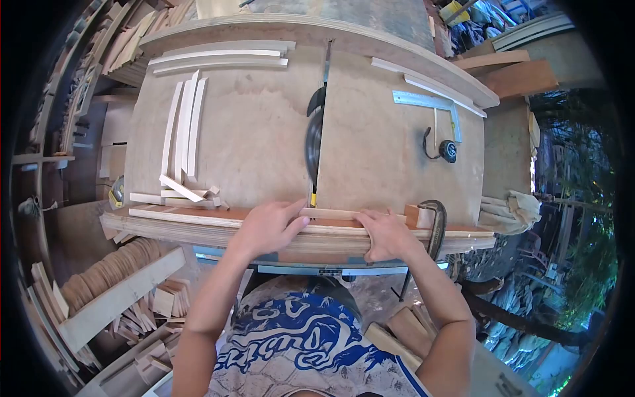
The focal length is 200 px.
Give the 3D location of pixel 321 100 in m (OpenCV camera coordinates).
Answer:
(0.004, -0.280, 0.478)

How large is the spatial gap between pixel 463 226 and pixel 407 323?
1.486 m

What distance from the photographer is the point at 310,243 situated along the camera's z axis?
0.402 metres

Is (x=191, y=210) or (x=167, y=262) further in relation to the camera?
(x=167, y=262)

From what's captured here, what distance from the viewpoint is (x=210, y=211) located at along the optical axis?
440 millimetres

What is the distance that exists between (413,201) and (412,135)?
19.3 centimetres

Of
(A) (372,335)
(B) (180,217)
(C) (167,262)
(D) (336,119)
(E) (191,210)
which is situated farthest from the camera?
(A) (372,335)

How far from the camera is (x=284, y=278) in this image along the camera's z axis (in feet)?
2.033

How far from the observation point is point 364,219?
434 mm

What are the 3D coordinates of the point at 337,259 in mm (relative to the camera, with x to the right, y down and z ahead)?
(42, 121, 467)

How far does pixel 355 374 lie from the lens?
0.205m

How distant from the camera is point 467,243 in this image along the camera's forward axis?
480mm

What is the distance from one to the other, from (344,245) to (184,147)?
1.452 feet

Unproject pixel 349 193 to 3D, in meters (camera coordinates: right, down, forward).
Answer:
(0.074, -0.036, 0.508)

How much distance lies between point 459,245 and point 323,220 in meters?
0.393

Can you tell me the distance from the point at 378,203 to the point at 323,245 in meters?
0.209

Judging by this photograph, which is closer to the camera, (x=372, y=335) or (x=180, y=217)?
(x=180, y=217)

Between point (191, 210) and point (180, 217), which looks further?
point (191, 210)

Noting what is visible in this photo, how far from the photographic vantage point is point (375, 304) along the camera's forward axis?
1.737 m

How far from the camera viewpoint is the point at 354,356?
0.785ft

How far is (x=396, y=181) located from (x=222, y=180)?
453mm

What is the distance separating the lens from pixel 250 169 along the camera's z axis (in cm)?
46.3

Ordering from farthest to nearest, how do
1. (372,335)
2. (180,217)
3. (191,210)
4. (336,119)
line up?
(372,335) > (336,119) > (191,210) > (180,217)
